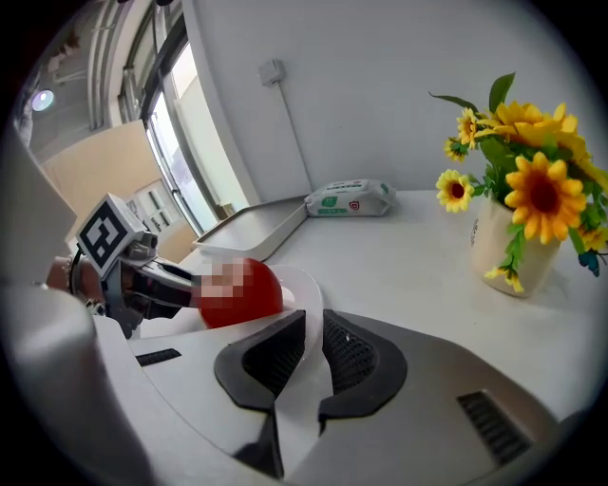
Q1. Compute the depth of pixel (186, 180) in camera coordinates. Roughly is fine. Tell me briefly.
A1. The depth of pixel (186, 180) is 136 centimeters.

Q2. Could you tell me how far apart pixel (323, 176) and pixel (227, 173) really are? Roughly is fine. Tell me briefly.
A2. Going straight from pixel (323, 176) to pixel (227, 173) covers 103 centimeters.

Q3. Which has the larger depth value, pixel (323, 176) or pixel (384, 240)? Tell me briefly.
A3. Of pixel (323, 176) and pixel (384, 240), the more remote from the camera is pixel (323, 176).

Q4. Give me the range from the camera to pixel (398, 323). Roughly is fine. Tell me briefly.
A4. Pixel (398, 323) appears at a camera distance of 11 centimeters.

